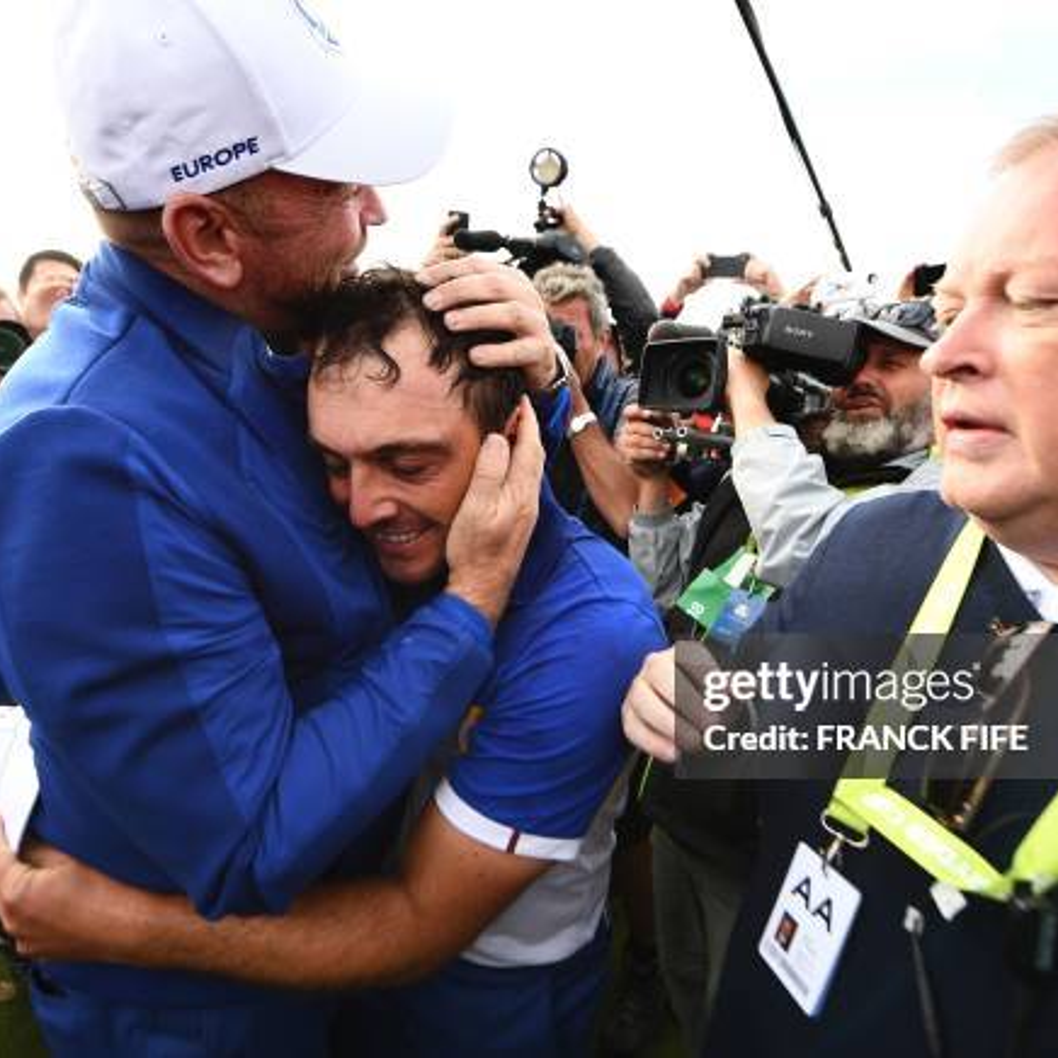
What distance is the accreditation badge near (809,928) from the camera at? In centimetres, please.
I'd say 62.8 centimetres.
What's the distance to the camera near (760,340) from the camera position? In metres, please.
It's roughly 1.107 metres from the lens.
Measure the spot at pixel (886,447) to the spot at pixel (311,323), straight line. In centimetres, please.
~80.1 centimetres
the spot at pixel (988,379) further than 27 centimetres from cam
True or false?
true
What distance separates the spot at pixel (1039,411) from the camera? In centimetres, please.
Maybe 53.9 centimetres.
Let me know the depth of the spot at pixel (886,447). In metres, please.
That's 1.225 metres.
